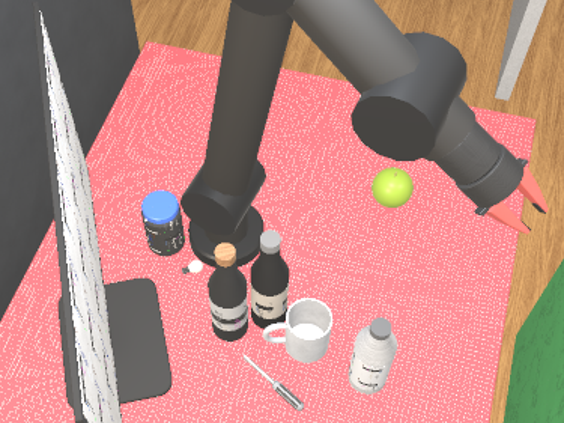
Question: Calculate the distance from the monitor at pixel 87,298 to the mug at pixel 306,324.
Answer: The direct distance between the monitor at pixel 87,298 and the mug at pixel 306,324 works out to 0.44 meters.

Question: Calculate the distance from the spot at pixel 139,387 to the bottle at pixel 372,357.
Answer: The direct distance between the spot at pixel 139,387 and the bottle at pixel 372,357 works out to 0.37 meters.

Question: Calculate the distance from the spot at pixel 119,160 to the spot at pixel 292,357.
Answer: The direct distance between the spot at pixel 119,160 and the spot at pixel 292,357 works out to 0.52 meters.

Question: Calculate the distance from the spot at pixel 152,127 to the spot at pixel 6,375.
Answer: The direct distance between the spot at pixel 152,127 and the spot at pixel 6,375 works out to 0.56 meters.

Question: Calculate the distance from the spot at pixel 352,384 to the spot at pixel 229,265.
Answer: The direct distance between the spot at pixel 352,384 and the spot at pixel 229,265 works out to 0.30 meters.

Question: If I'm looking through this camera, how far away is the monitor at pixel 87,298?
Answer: The z-distance from the camera to the monitor at pixel 87,298 is 0.98 meters.

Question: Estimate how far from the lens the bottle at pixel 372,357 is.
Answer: The image puts the bottle at pixel 372,357 at a depth of 1.14 meters.

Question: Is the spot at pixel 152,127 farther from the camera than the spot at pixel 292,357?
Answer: yes

